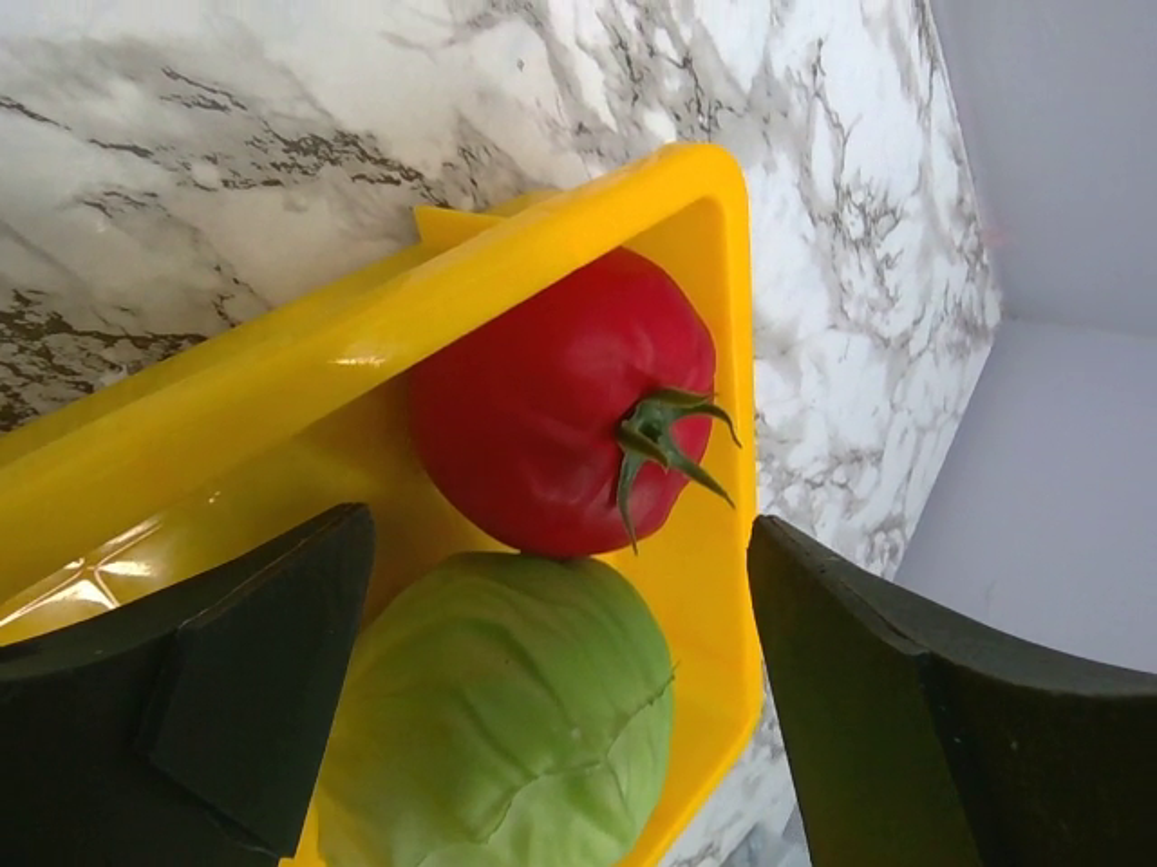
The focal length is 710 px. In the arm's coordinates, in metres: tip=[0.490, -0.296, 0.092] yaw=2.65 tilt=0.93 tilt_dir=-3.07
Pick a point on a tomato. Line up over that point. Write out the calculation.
Tomato: at (561, 423)
Going straight down, the gripper lands at: (506, 508)
Gap right in the picture ≈ 0.008 m
Gap up in the picture ≈ 0.020 m
Picture right, in the arm's axes = (cos(yaw), sin(yaw)) = (cos(2.65), sin(2.65)) = (-0.882, 0.472)
Picture up, in the arm's axes = (-sin(yaw), cos(yaw)) = (-0.472, -0.882)
Move = gap right × picture right + gap up × picture up = 0.008 × (-0.882, 0.472) + 0.020 × (-0.472, -0.882) = (-0.016, -0.014) m
Goal = tip + move = (0.490, -0.296) + (-0.016, -0.014) = (0.474, -0.310) m
Length of the move = √((-0.016)² + (-0.014)²) = 0.021 m
Lined up already (within 0.02 m)? 0.021 ≥ 0.02, so no
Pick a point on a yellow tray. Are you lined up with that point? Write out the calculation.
Yellow tray: at (167, 474)
Going straight down, the gripper lands at: (506, 508)
Gap right in the picture ≈ -0.065 m
Gap up in the picture ≈ 0.035 m
Picture right, in the arm's axes = (cos(yaw), sin(yaw)) = (cos(2.65), sin(2.65)) = (-0.882, 0.472)
Picture up, in the arm's axes = (-sin(yaw), cos(yaw)) = (-0.472, -0.882)
Move = gap right × picture right + gap up × picture up = -0.065 × (-0.882, 0.472) + 0.035 × (-0.472, -0.882) = (0.041, -0.062) m
Goal = tip + move = (0.490, -0.296) + (0.041, -0.062) = (0.531, -0.358) m
Length of the move = √(0.041² + (-0.062)²) = 0.074 m
Lined up (within 0.02 m)? 0.074 ≥ 0.02, so no
